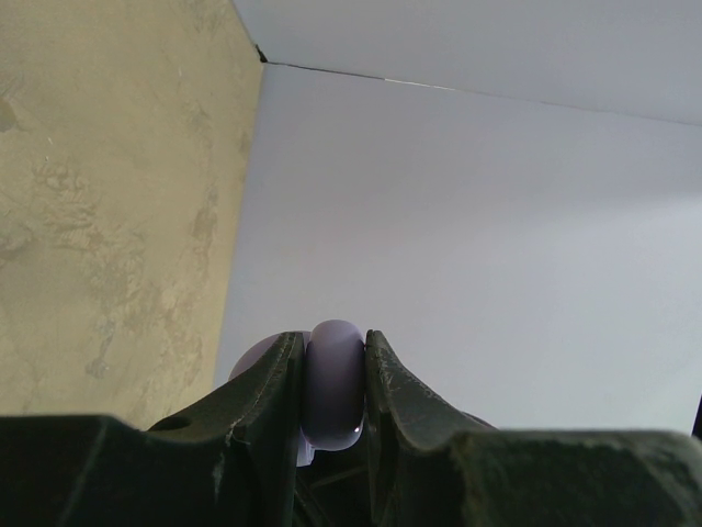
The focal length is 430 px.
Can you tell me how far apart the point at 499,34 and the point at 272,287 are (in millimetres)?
545

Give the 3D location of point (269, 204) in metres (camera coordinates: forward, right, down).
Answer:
(0.785, -0.161, -0.115)

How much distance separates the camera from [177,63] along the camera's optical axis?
45.6cm

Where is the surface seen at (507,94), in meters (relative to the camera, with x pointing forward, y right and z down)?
(0.788, 0.280, -0.320)

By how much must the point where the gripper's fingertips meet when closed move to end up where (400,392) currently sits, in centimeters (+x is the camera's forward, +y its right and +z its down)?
(-5.8, 1.7, 0.2)

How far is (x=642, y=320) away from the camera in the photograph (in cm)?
81.1

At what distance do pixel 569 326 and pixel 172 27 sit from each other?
2.586 ft

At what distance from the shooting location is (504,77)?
2.376 feet

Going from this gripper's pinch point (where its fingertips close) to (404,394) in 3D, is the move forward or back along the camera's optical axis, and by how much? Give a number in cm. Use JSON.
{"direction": "back", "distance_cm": 5.9}

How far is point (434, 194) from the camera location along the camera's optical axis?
79.3 cm

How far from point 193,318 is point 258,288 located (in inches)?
6.97

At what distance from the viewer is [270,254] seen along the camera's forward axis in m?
0.784

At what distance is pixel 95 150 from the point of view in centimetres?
34.8

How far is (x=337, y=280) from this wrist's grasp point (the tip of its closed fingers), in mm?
639

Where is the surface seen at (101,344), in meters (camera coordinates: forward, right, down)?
(0.399, -0.241, 0.073)

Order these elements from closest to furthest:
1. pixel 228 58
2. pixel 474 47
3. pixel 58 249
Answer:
pixel 58 249 < pixel 228 58 < pixel 474 47

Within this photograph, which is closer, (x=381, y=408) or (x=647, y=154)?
(x=381, y=408)

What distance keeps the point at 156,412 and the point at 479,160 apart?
671 mm

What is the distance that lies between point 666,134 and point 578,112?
0.174 m

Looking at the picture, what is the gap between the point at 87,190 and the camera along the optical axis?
0.345m

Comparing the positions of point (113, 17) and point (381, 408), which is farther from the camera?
point (113, 17)

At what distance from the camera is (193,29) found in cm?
47.8

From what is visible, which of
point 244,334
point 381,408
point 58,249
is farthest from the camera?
point 244,334

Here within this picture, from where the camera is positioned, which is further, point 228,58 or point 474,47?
point 474,47

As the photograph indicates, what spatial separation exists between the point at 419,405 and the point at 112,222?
0.390 m

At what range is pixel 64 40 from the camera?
11.69 inches

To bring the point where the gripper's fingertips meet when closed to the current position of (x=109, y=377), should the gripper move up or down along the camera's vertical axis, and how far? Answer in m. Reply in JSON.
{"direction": "down", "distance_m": 0.085}
